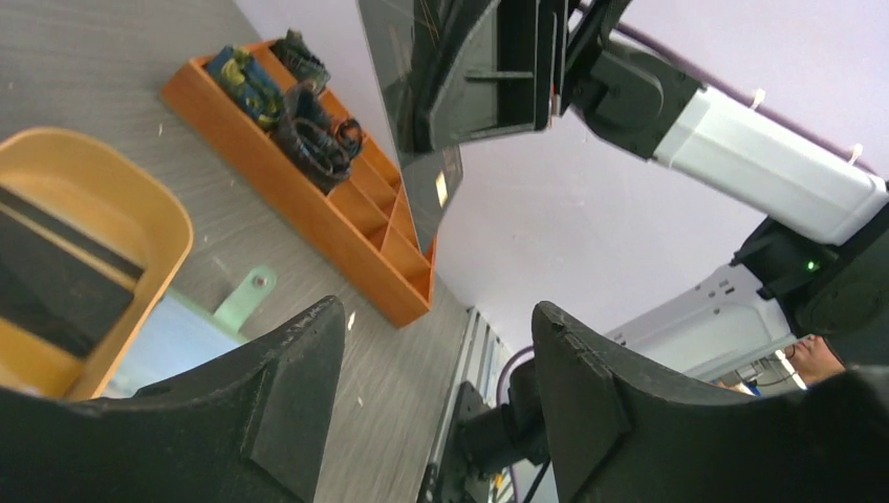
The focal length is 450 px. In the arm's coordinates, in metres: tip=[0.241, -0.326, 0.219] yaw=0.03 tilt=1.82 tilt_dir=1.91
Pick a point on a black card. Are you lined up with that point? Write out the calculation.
Black card: at (52, 282)
Where the gripper would land if lowered straight down: below the image
Error right in the image ≈ -0.104 m
Error up in the image ≈ 0.084 m
Image right, in the arm's axes = (cos(yaw), sin(yaw)) = (cos(0.03), sin(0.03)) = (1.000, 0.030)
Image up, in the arm's axes = (-sin(yaw), cos(yaw)) = (-0.030, 1.000)
Move = error right · image right + error up · image up = -0.104 · (1.000, 0.030) + 0.084 · (-0.030, 1.000) = (-0.107, 0.081) m
New position = tip + move = (0.241, -0.326) + (-0.107, 0.081) = (0.134, -0.245) m
Length of the move = √((-0.107)² + 0.081²) = 0.134 m
Lined up (within 0.02 m)? 0.134 ≥ 0.02, so no
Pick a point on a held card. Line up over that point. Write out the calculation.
Held card: at (405, 136)
Where the gripper would land if lowered straight down: below the image
Error right in the image ≈ -0.046 m
Error up in the image ≈ 0.021 m
Image right, in the arm's axes = (cos(yaw), sin(yaw)) = (cos(0.03), sin(0.03)) = (1.000, 0.030)
Image up, in the arm's axes = (-sin(yaw), cos(yaw)) = (-0.030, 1.000)
Move = error right · image right + error up · image up = -0.046 · (1.000, 0.030) + 0.021 · (-0.030, 1.000) = (-0.047, 0.020) m
New position = tip + move = (0.241, -0.326) + (-0.047, 0.020) = (0.194, -0.306) m
Length of the move = √((-0.047)² + 0.020²) = 0.051 m
Lined up before moving (within 0.02 m)? 0.051 ≥ 0.02, so no
